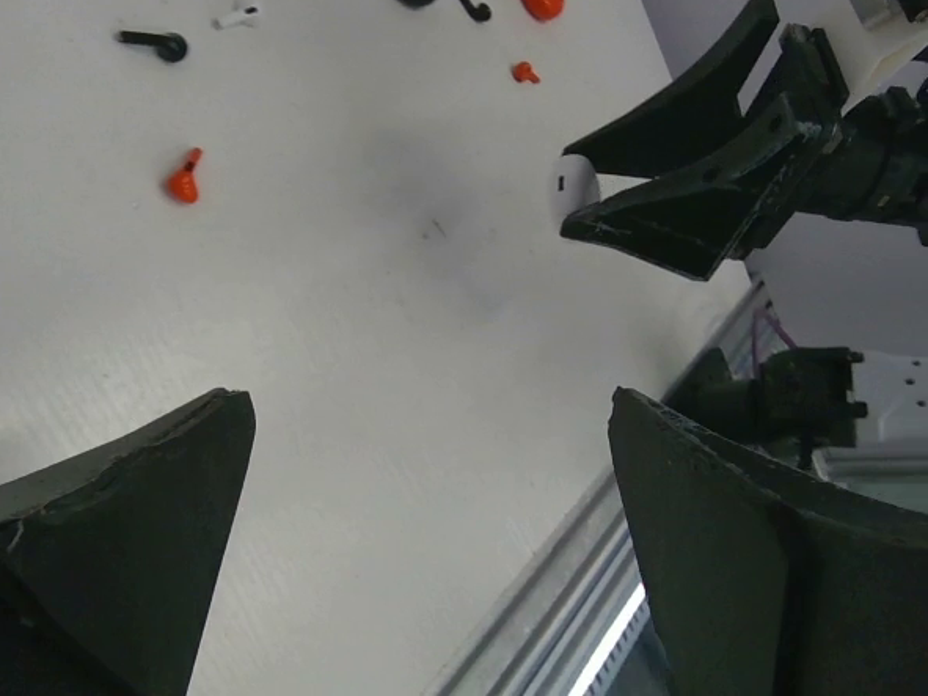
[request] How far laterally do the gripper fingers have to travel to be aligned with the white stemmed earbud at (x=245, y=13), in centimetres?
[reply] left by 10.6
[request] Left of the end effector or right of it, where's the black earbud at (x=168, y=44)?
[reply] left
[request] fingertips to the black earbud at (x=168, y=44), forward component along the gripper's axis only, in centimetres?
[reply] 22.6
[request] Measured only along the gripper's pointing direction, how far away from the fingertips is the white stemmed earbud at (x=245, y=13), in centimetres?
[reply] 27.5
